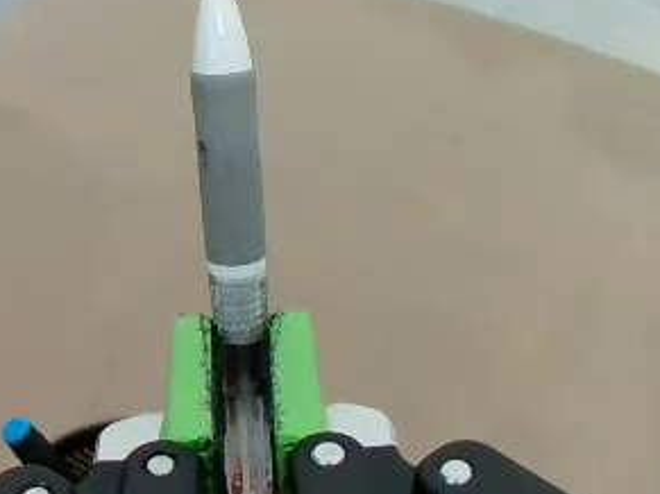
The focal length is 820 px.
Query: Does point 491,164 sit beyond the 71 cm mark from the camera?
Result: No.
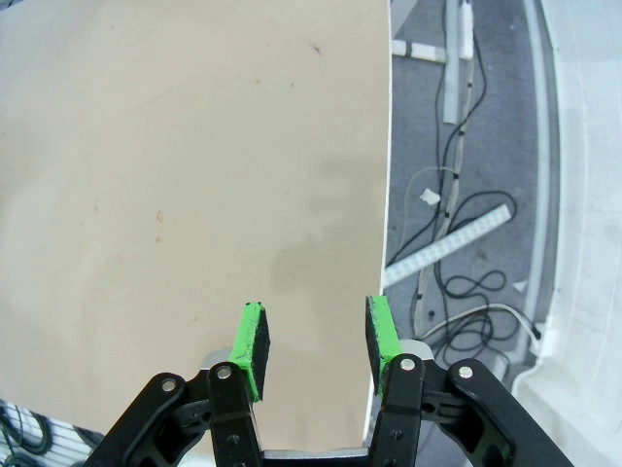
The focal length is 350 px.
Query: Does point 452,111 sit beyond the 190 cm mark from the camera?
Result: No.
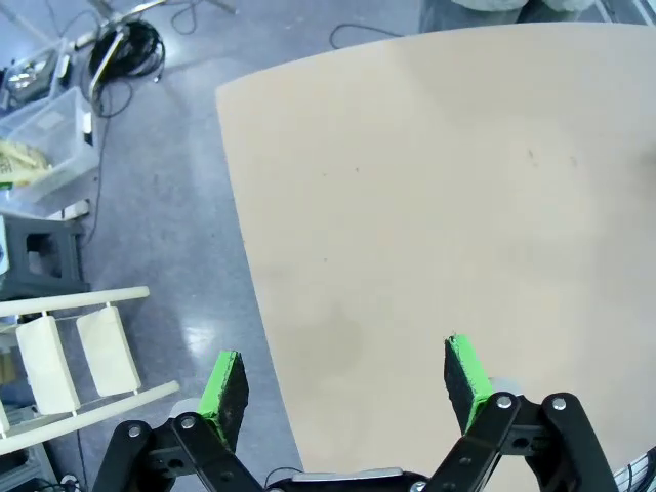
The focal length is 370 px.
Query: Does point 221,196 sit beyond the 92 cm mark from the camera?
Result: Yes.
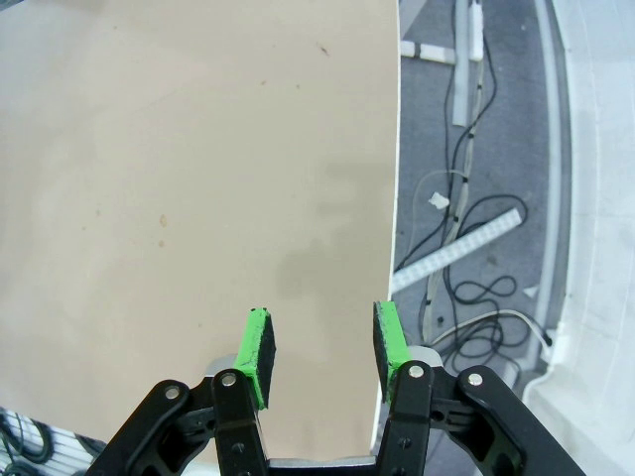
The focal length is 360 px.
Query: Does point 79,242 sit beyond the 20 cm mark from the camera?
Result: Yes.
